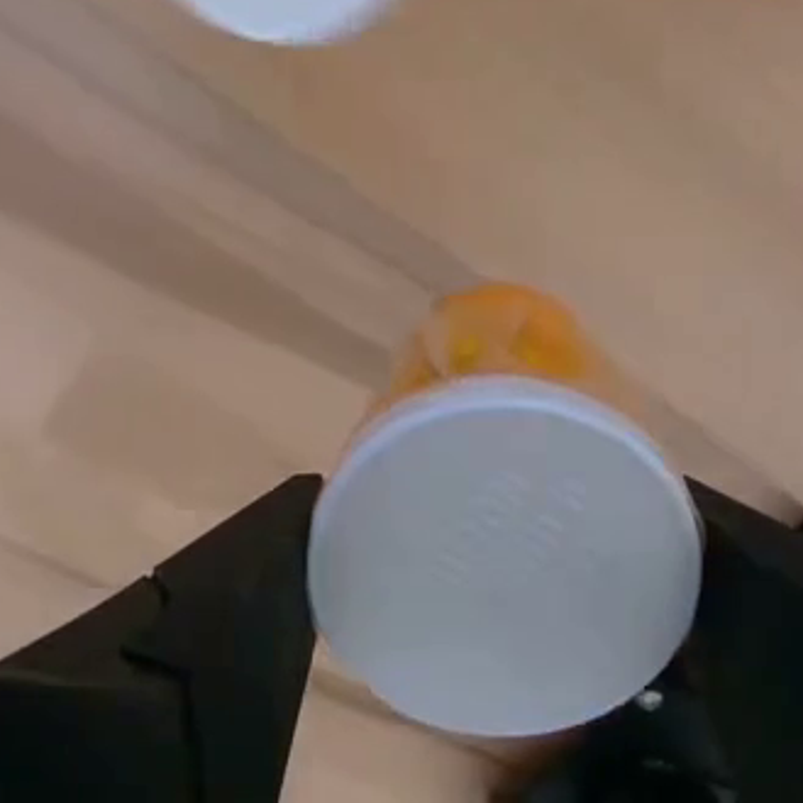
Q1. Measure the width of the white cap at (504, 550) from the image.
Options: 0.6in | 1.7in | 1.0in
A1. 1.7in

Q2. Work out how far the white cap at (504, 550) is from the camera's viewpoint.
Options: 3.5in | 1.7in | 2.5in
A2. 3.5in

